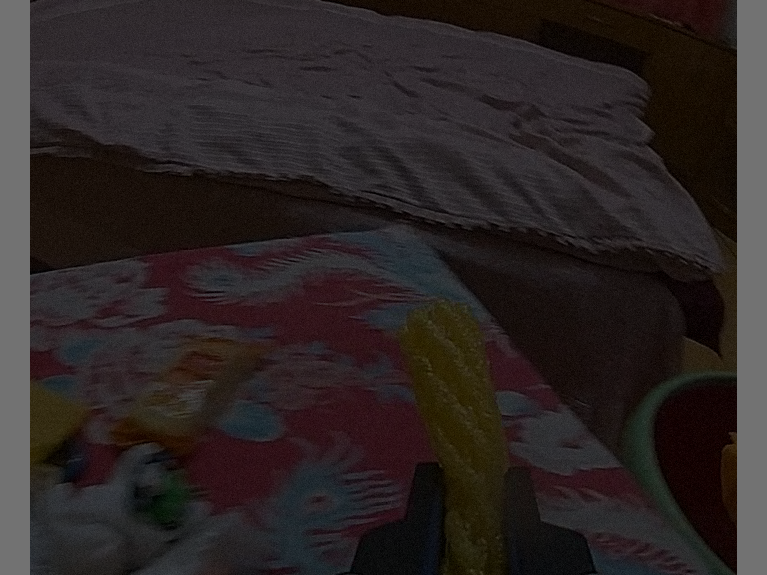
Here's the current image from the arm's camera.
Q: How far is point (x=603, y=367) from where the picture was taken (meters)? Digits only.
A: 0.726
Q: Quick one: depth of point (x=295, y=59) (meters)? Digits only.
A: 1.332
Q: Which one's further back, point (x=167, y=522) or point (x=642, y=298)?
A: point (x=642, y=298)
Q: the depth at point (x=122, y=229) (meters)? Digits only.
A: 0.901
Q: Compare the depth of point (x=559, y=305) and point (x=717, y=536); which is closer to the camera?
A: point (x=717, y=536)
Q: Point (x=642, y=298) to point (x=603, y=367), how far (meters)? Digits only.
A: 0.110
